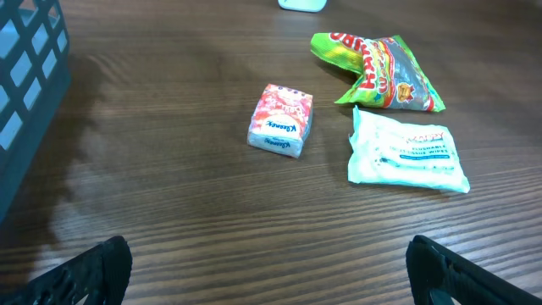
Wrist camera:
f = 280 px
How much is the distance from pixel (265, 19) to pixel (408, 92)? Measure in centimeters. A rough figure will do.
Roughly 25 centimeters.
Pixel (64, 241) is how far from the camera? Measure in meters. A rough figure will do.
Roughly 0.19 meters.
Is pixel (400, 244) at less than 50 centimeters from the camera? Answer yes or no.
Yes.
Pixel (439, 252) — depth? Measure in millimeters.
Pixel (439, 252) sits about 79 millimeters away.
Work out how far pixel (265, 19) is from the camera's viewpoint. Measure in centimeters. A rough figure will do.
The camera is 44 centimeters from pixel (265, 19).
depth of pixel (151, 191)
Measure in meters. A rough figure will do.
Its depth is about 0.23 meters.
